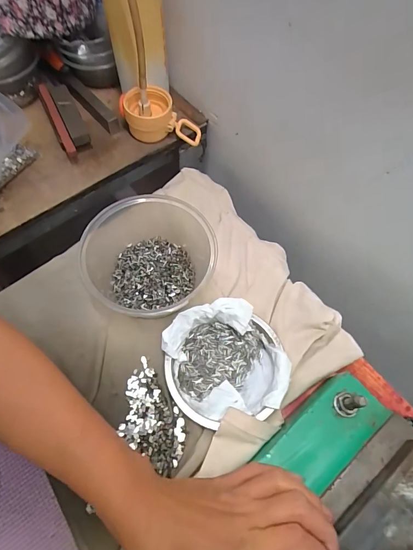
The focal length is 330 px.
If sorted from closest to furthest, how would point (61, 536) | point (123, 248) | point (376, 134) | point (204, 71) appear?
point (376, 134), point (61, 536), point (123, 248), point (204, 71)

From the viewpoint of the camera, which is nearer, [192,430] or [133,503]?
[133,503]

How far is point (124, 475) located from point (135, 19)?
0.414m

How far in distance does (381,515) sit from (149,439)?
197mm

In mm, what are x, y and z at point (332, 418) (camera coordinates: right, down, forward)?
(113, 129, 311)

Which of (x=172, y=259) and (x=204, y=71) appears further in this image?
(x=204, y=71)

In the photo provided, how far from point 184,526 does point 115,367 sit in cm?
17.4

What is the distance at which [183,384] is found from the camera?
359 millimetres

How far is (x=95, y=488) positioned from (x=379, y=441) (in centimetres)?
23.1

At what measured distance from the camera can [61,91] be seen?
18.04 inches

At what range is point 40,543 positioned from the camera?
29.8 cm

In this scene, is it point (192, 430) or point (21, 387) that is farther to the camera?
point (192, 430)

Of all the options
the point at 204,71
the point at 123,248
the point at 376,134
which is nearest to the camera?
the point at 376,134

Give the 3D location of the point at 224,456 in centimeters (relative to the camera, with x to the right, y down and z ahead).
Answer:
(1.6, 16.5, 31.4)

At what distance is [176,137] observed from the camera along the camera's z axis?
0.467 metres

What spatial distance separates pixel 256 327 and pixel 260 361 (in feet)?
0.123

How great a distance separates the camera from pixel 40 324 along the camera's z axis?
0.375 m

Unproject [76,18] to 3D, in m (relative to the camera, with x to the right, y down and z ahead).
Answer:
(-0.178, -0.353, 0.429)

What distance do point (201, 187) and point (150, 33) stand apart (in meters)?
0.201

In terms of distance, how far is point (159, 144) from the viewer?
1.553ft

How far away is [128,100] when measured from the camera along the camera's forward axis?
444 mm

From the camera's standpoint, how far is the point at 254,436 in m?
0.315

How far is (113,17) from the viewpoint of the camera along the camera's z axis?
0.354 m
